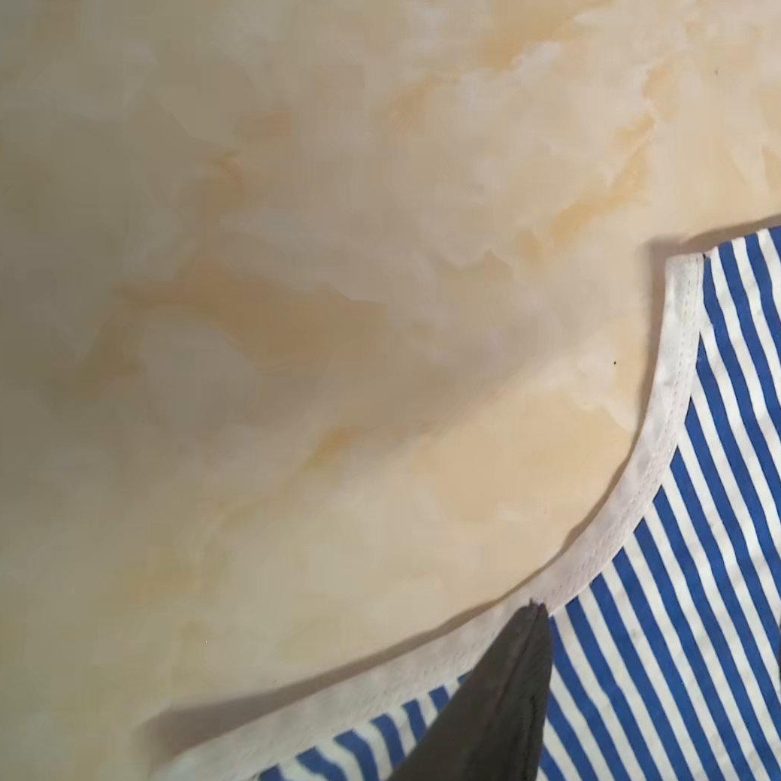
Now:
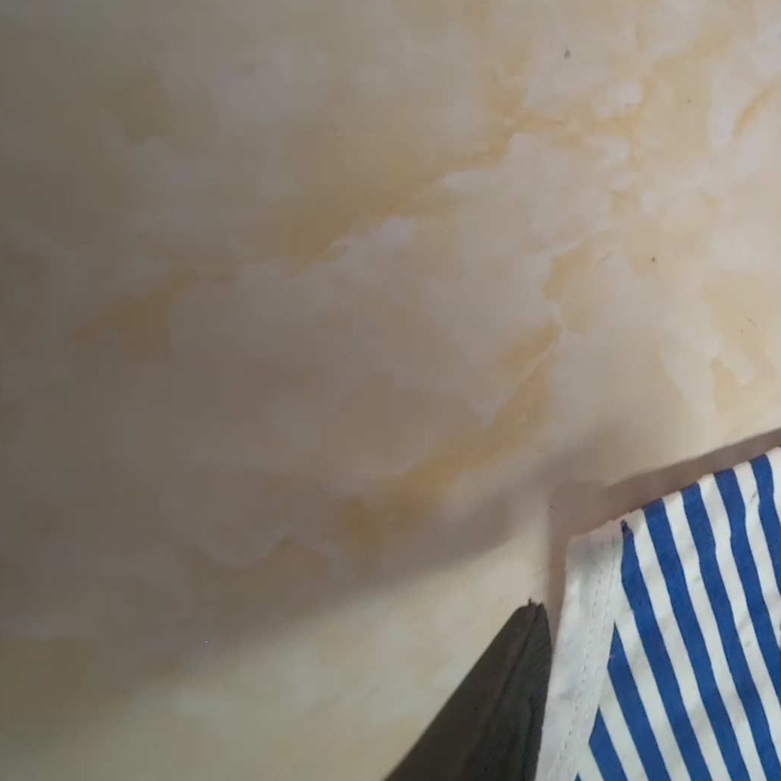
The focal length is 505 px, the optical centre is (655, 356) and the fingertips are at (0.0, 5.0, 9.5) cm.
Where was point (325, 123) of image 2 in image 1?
out of view
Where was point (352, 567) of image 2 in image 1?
[528, 276]
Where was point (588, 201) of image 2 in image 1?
[670, 30]
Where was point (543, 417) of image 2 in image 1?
[645, 182]
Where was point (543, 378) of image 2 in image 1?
[644, 154]
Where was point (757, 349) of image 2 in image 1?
out of view
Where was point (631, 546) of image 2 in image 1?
[709, 274]
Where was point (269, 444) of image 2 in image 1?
[480, 186]
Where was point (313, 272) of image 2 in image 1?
[502, 78]
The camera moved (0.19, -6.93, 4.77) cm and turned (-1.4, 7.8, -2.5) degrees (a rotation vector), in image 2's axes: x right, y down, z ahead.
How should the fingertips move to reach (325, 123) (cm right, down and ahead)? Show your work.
Same point in image 1: out of view, so can't triangulate
Depth ~ 9.2 cm
Right of the camera ~ -6.1 cm
Down from the camera ~ -4.0 cm
From the fingertips = (right, down, depth) - fingertips = (-6.1, -4.0, 9.2) - (0.0, 5.0, 9.5) = (-6.1, -9.0, -0.3) cm
Is that point where the fingertips would close? no
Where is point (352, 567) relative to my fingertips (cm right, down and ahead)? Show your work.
Same point in image 1: (528, 276)
Lens distortion: small
With the camera's turn undone = (528, 276) rotated by (1.4, -7.8, 2.5) degrees = (455, 252)
Disparity in y = 252 - 567 = -315 px
Pixels from centre = 252 - 356 = -104 px
Depth = (focal length * move down - pixels from centre * move ahead) / disparity = (505 * (-6.93) - (-104) * 4.77) / (-315) = (-3499.65 - (-496.08)) / (-315) = -3003.57 / (-315) = 9.5 cm
Right of the camera ~ -5.7 cm
Down from the camera ~ 3.7 cm
From the fingertips = (right, down, depth) - fingertips = (-5.7, 3.7, 9.5) - (0.0, 5.0, 9.5) = (-5.7, -1.3, 0.0) cm
Is that point where the fingertips would close? no
